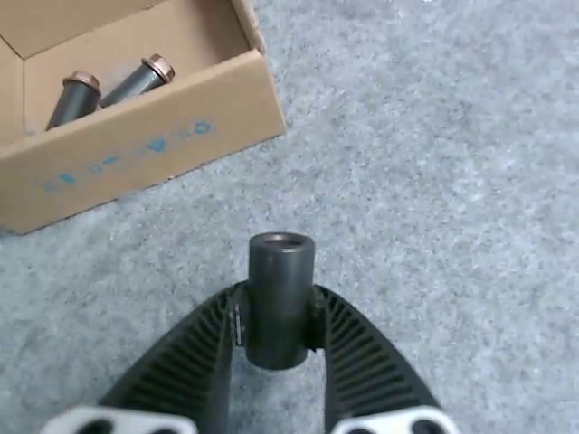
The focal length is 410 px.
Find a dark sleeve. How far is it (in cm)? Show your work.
Location: (280, 267)
Endpoints: (277, 369), (282, 233)
Apparent size = sqrt((282 - 277)^2 + (369 - 233)^2) = 136 px
Real size ≈ 4.1 cm
Depth = focal length * real size / apparent size = 410 * 4.1 / 136 = 12.4 cm
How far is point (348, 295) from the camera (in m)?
0.167
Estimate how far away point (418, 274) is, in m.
0.165
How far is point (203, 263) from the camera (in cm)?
18.4
